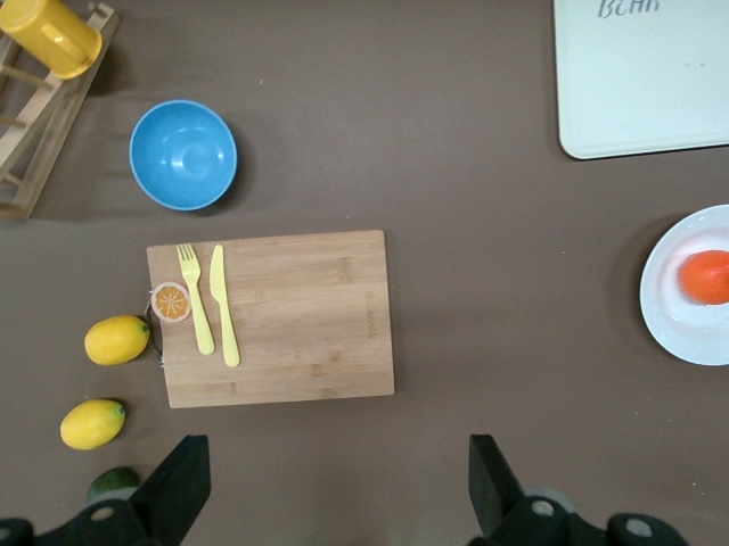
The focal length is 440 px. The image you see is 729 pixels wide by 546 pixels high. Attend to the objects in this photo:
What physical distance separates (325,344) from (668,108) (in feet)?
1.86

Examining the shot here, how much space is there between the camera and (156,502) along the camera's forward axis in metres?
0.12

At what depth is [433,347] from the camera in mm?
638

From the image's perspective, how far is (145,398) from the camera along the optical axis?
648 mm

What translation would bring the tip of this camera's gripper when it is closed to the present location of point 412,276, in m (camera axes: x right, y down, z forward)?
(0.073, -0.063, 0.459)

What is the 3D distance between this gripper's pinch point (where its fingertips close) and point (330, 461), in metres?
0.54

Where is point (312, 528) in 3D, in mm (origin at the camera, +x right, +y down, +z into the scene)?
(-86, 389, 679)

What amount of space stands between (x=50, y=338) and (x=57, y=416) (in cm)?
12.1

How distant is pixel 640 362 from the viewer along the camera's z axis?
641 millimetres

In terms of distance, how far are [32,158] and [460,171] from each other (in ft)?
1.86

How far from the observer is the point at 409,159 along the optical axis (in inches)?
23.65

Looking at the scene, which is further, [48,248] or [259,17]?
[48,248]

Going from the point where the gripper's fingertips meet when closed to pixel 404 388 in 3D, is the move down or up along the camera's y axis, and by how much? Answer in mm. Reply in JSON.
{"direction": "down", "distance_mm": 100}

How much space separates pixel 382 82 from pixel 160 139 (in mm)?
300

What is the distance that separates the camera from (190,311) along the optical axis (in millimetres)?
614

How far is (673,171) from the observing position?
23.73 inches

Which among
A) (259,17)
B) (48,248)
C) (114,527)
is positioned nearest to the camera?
(114,527)

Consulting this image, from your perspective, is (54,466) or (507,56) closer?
(507,56)

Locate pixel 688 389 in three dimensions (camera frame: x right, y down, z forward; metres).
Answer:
(0.474, 0.166, 0.647)

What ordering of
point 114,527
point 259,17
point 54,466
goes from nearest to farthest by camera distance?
point 114,527 < point 259,17 < point 54,466

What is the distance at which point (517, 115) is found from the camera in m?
0.59

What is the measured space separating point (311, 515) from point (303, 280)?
1.212ft

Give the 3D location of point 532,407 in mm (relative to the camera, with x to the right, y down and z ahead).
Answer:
(243, 193, 650)

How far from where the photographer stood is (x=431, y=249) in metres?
0.62

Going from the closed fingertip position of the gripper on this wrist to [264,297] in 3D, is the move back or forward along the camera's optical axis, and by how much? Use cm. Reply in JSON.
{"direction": "forward", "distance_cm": 45.1}

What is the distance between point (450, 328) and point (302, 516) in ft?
1.22

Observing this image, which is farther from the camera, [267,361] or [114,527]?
[267,361]
